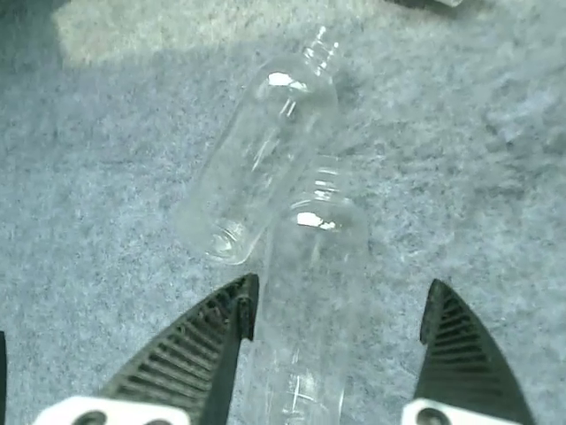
(1) depth of pixel (x=410, y=237)
Use a full sentence.
Solution: Relative to the camera, pixel (x=410, y=237) sits at a depth of 17.1 centimetres.
(2) Along the viewing direction, how far away is pixel (x=63, y=207)? Use a full sentence.
Solution: In this image, the depth of pixel (x=63, y=207) is roughly 31.0 centimetres.
(3) Please report the distance between the lens and pixel (x=552, y=376). Use a full sentence.
Solution: Seen from the camera, pixel (x=552, y=376) lies at a depth of 14.1 centimetres.
(4) Figure out the depth difference between pixel (x=282, y=173) and the closer pixel (x=188, y=409)
Use a full sentence.
Solution: The depth gap between pixel (x=188, y=409) and the farther pixel (x=282, y=173) is 12.8 centimetres.
(5) In this photo, does pixel (x=315, y=65) lie less than 40 centimetres from the point the shot was taken from? Reply YES or NO.
Solution: YES
